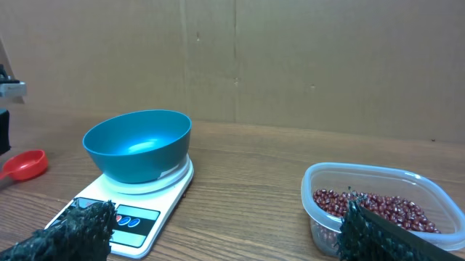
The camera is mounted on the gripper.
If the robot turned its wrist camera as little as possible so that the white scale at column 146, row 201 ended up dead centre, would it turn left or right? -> Left
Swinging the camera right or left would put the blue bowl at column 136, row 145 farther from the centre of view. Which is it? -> Right
